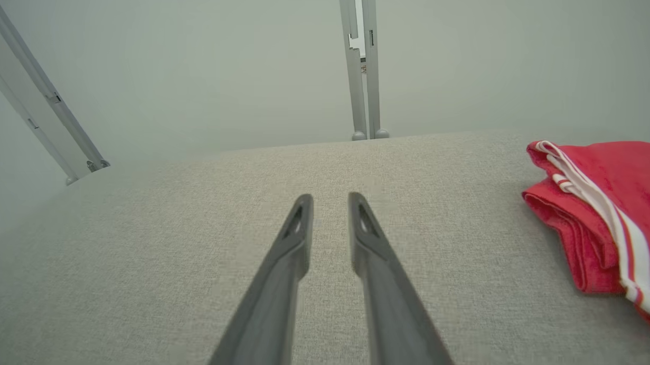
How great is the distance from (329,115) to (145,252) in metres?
0.58

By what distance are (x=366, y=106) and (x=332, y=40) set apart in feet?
0.64

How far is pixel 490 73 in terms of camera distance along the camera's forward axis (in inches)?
24.53

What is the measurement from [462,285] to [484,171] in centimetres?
17.3

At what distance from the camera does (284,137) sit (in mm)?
818

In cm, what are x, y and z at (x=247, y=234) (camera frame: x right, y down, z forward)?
(-8.7, 5.8, 29.3)

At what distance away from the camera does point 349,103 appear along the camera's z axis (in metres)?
0.73

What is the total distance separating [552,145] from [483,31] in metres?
0.48

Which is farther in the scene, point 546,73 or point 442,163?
point 546,73

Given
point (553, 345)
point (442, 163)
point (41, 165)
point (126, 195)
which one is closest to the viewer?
point (553, 345)

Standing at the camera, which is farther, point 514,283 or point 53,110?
point 53,110

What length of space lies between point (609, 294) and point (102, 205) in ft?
2.01

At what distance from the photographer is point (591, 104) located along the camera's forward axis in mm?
609

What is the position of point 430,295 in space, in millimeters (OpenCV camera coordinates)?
(84, 90, 209)

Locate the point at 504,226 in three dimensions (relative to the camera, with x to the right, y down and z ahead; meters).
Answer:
(0.172, 0.042, 0.251)

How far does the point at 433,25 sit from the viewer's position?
59.1cm

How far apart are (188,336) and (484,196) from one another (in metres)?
0.32

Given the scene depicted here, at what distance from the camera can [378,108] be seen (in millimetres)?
732

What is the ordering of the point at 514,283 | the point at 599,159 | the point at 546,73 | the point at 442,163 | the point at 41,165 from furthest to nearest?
1. the point at 41,165
2. the point at 546,73
3. the point at 442,163
4. the point at 599,159
5. the point at 514,283

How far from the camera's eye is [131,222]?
1.155 feet

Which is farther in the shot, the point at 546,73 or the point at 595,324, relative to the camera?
the point at 546,73

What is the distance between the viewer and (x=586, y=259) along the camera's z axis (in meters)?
0.19

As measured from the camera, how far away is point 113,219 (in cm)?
36.8
